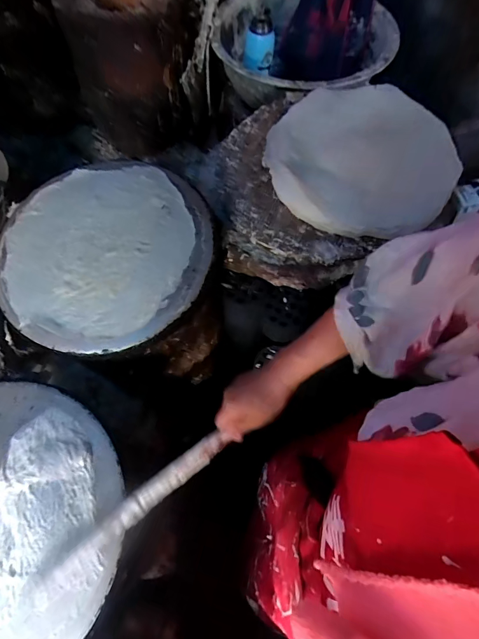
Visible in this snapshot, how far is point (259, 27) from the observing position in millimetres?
905

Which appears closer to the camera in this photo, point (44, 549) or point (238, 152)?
point (44, 549)

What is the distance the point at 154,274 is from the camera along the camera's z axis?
0.58 metres

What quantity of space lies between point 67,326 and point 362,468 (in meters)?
0.46

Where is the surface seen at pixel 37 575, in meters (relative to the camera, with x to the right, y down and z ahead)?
(-0.246, 0.311, 0.420)

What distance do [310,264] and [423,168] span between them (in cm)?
26.5

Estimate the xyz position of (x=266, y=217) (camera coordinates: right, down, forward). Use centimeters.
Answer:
(5.1, -19.7, 70.4)

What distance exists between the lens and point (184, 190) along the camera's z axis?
64.7 centimetres

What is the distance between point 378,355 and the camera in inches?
16.50

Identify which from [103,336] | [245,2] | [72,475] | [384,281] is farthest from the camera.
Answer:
[245,2]

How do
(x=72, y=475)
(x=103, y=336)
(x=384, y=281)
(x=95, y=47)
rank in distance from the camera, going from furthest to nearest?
(x=95, y=47)
(x=103, y=336)
(x=72, y=475)
(x=384, y=281)

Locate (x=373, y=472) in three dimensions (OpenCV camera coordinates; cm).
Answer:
(9.5, 10.9, 25.9)

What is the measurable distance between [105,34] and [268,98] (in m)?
0.41

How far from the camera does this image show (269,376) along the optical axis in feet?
1.50

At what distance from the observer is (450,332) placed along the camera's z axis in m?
0.34

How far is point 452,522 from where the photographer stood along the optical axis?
0.654 feet

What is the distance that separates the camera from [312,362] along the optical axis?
0.44 metres

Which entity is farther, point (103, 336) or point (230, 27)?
point (230, 27)

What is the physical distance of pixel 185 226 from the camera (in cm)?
61.6

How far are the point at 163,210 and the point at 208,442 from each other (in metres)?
0.40

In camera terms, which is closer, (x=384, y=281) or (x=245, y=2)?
(x=384, y=281)

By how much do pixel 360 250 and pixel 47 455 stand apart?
0.60 meters

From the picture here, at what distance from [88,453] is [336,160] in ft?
2.13
